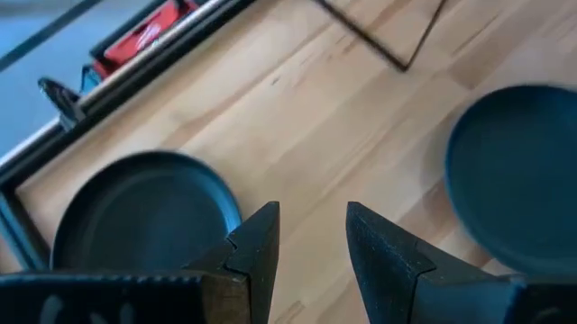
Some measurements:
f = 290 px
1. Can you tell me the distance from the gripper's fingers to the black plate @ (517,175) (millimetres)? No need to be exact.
298 millimetres
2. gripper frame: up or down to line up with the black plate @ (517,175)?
down
